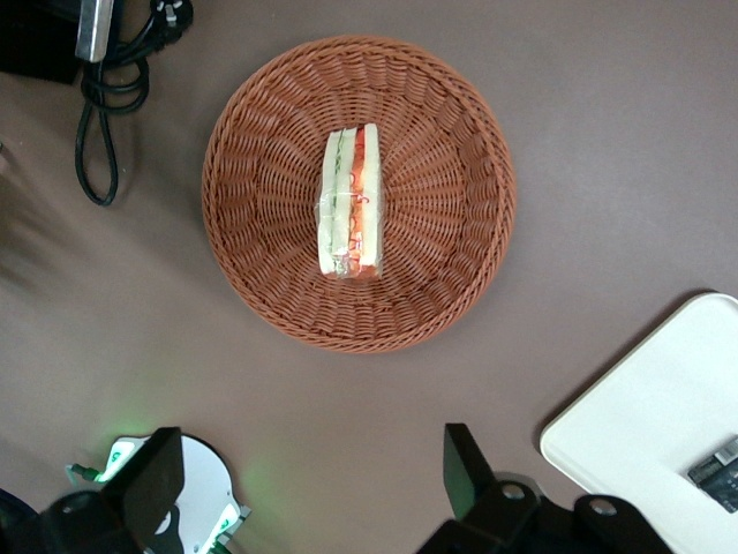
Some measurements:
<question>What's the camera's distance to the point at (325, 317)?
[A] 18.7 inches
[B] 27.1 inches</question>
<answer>[A]</answer>
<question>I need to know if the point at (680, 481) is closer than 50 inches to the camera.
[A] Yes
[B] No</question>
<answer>[A]</answer>
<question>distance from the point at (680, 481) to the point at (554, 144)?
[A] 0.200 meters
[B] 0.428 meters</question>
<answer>[B]</answer>
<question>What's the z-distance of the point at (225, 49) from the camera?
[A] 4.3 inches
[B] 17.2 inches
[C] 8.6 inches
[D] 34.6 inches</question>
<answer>[B]</answer>
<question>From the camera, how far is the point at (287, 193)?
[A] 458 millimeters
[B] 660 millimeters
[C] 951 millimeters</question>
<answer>[A]</answer>
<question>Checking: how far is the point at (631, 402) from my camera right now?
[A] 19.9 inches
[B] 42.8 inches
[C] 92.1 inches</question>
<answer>[A]</answer>
